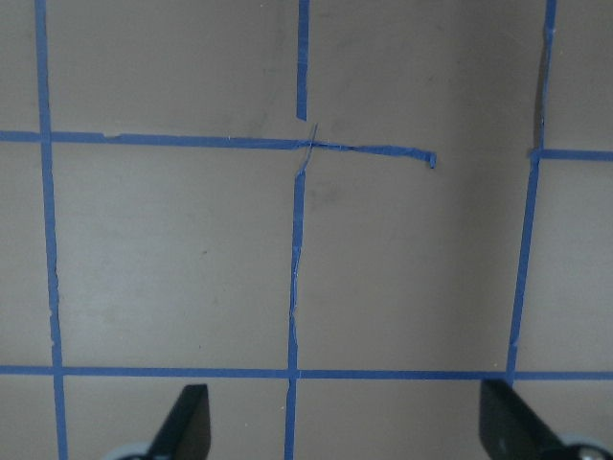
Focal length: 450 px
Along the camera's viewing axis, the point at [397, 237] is 45.6 cm out.
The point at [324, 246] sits 45.4 cm from the camera.
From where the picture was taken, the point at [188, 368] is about 47.0 cm away.
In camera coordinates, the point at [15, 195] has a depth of 43.2 cm.
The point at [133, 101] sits 42.2 cm from the camera.
